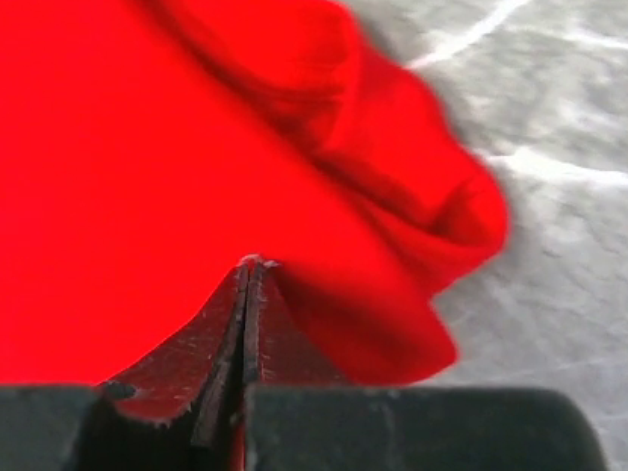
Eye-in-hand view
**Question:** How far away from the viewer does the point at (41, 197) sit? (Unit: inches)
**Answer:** about 7 in

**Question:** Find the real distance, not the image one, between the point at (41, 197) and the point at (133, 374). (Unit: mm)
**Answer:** about 116 mm

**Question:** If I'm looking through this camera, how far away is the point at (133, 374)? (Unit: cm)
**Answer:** about 8 cm

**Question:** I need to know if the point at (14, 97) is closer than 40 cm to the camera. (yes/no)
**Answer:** yes

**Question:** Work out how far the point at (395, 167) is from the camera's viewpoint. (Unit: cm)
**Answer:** about 14 cm

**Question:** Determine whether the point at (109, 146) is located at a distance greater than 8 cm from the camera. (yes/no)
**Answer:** yes

